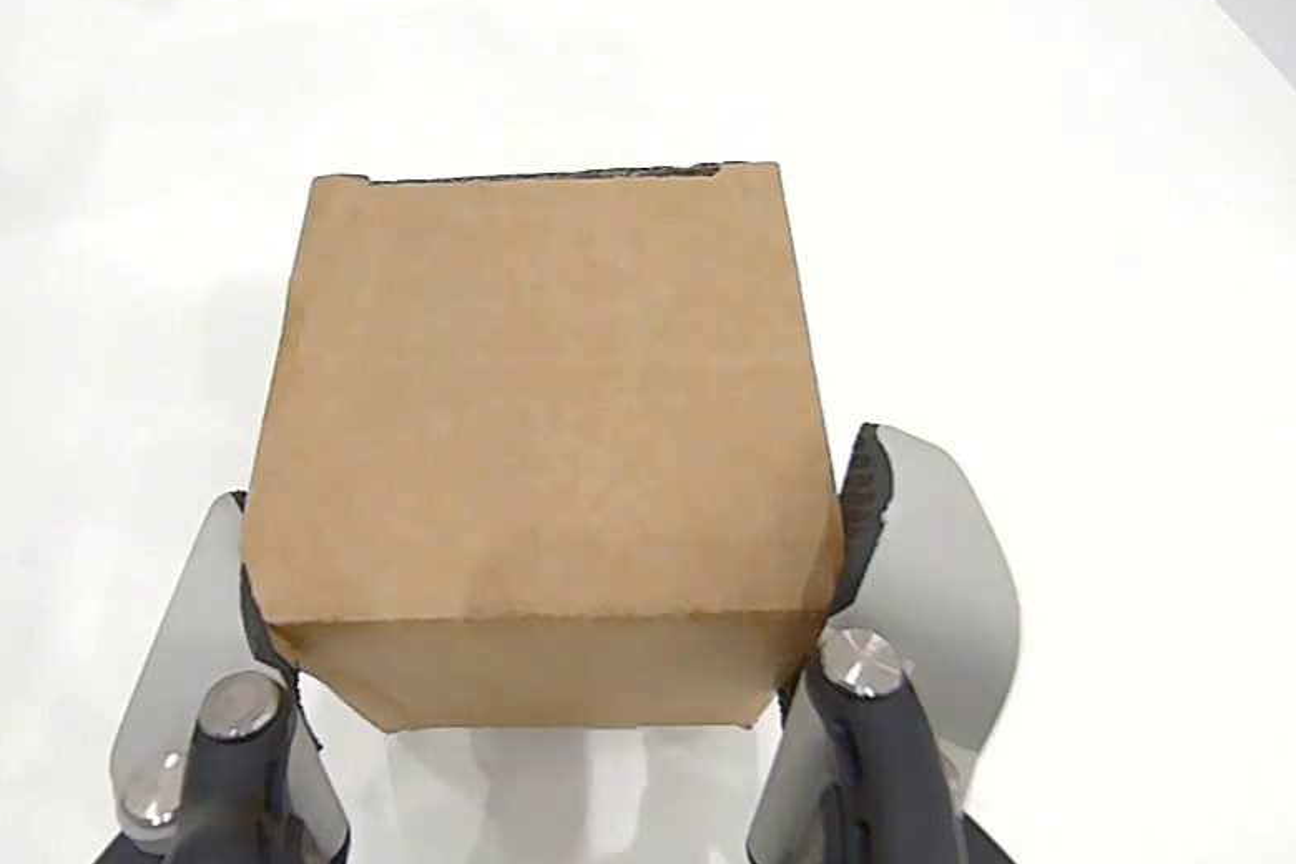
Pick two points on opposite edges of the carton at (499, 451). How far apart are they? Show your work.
True size ≈ 7.8 cm
Endpoints: (255, 460), (826, 441)
Size in pixels = √((826 − 255)² + (460 − 441)²) = 571 px
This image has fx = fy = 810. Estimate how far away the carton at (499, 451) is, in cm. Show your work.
Depth = focal length × true size ÷ size in pixels = 810 × 7.8 ÷ 571 = 11.1 cm
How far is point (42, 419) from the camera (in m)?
0.21
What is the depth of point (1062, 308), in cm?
24.0
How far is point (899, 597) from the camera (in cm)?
8.7
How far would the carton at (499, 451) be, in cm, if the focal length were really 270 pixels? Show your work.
Depth = focal length × true size ÷ size in pixels = 270 × 7.8 ÷ 571 = 3.7 cm
